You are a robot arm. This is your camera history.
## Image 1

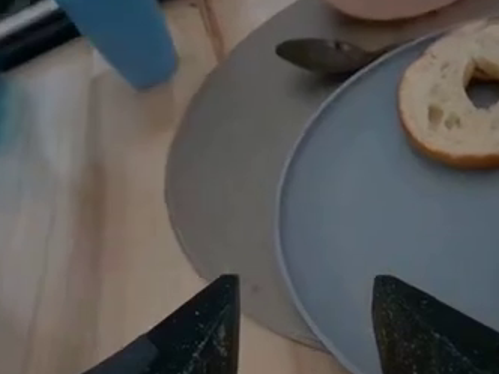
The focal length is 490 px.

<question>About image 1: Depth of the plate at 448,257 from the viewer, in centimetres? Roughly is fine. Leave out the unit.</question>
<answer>24</answer>
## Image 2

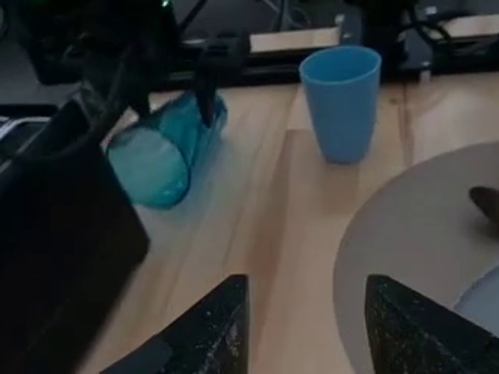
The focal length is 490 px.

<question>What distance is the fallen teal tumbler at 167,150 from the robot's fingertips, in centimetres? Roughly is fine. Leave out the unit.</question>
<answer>40</answer>
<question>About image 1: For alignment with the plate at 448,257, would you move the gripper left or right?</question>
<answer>right</answer>
